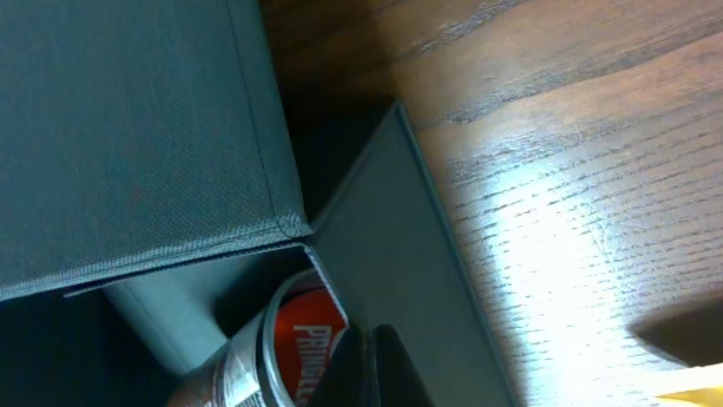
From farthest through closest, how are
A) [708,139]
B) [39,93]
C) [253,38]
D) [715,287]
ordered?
1. [715,287]
2. [708,139]
3. [39,93]
4. [253,38]

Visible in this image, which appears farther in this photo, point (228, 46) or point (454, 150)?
point (454, 150)

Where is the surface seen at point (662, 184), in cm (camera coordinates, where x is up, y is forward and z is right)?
(0.6, 14.2, 9.6)

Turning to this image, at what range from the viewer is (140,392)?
24.7 cm

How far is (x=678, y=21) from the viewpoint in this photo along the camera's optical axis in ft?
0.386

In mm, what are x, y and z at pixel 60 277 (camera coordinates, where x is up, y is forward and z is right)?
(-18, 107, -72)

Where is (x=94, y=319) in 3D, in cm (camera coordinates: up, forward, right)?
(-6.0, 23.4, -13.9)

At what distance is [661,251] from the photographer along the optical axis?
0.503 ft

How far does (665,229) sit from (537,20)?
8.3cm

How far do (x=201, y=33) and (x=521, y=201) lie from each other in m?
0.120

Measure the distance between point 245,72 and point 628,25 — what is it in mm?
107

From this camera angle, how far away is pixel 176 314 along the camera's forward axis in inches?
9.41

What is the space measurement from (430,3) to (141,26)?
0.268 ft

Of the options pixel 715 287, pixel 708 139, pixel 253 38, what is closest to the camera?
pixel 253 38

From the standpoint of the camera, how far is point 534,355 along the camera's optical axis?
0.194 meters

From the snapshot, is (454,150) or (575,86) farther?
(454,150)

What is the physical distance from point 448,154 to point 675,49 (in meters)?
0.071

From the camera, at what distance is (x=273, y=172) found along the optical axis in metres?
0.076

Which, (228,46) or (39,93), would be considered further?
(39,93)

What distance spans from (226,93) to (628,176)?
0.128 metres

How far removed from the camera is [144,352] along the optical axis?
25.7cm

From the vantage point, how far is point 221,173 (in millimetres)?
80

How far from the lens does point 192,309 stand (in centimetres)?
23.2
